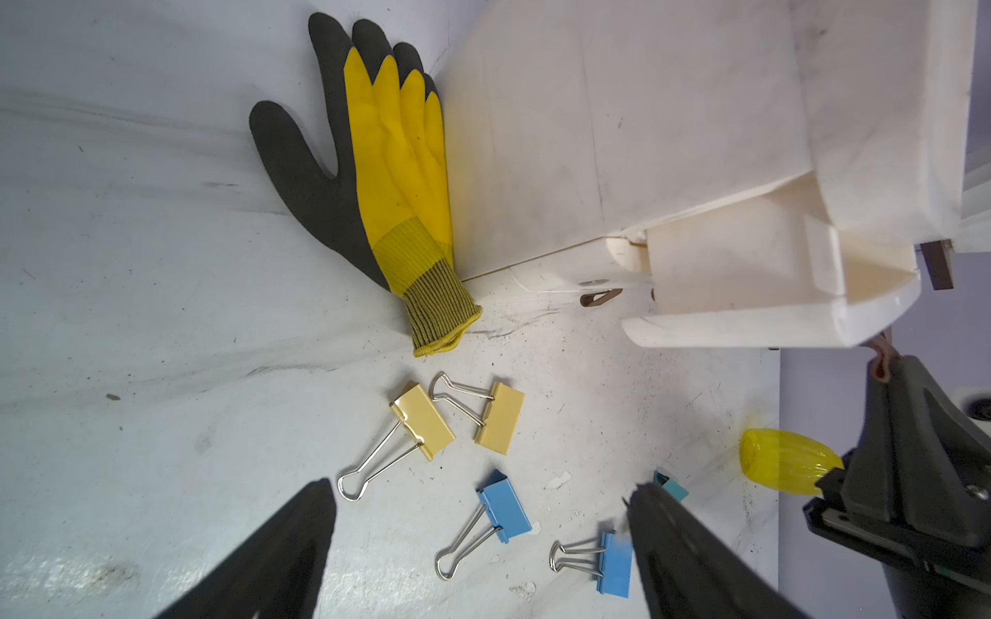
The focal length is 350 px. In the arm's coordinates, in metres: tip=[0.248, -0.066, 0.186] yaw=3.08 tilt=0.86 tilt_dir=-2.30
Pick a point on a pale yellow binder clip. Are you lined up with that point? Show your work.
Pale yellow binder clip: pixel (414, 409)
Spot straight below the gripper: (338, 422)
Gap right in the image ≈ 0.049 m
Gap up in the image ≈ 0.006 m
Image right, in the arm's axes = (cos(yaw), sin(yaw)) = (cos(3.08), sin(3.08)) = (-0.998, 0.062)
Image up, in the arm's axes = (-sin(yaw), cos(yaw)) = (-0.062, -0.998)
Move = gap right × image right + gap up × image up = 0.049 × (-0.998, 0.062) + 0.006 × (-0.062, -0.998) = (-0.049, -0.003) m
Target = tip + move = (0.248, -0.066) + (-0.049, -0.003) = (0.199, -0.069) m
Length of the move = √((-0.049)² + (-0.003)²) = 0.049 m
Lined up (within 0.02 m)? 0.049 ≥ 0.02, so no
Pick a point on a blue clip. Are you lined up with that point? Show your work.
Blue clip: pixel (500, 504)
Spot straight below the gripper: (338, 422)
Gap right in the image ≈ 0.131 m
Gap up in the image ≈ -0.072 m
Image right, in the arm's axes = (cos(yaw), sin(yaw)) = (cos(3.08), sin(3.08)) = (-0.998, 0.062)
Image up, in the arm's axes = (-sin(yaw), cos(yaw)) = (-0.062, -0.998)
Move = gap right × image right + gap up × image up = 0.131 × (-0.998, 0.062) + (-0.072) × (-0.062, -0.998) = (-0.126, 0.080) m
Target = tip + move = (0.248, -0.066) + (-0.126, 0.080) = (0.122, 0.014) m
Length of the move = √((-0.126)² + 0.080²) = 0.149 m
Lined up (within 0.02 m)? 0.149 ≥ 0.02, so no
